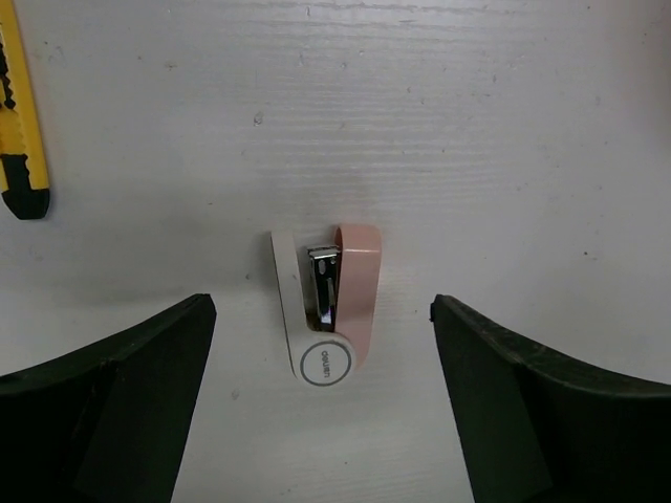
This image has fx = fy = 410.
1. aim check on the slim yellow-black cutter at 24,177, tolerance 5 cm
no
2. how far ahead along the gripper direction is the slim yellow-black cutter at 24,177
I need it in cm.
2.8 cm
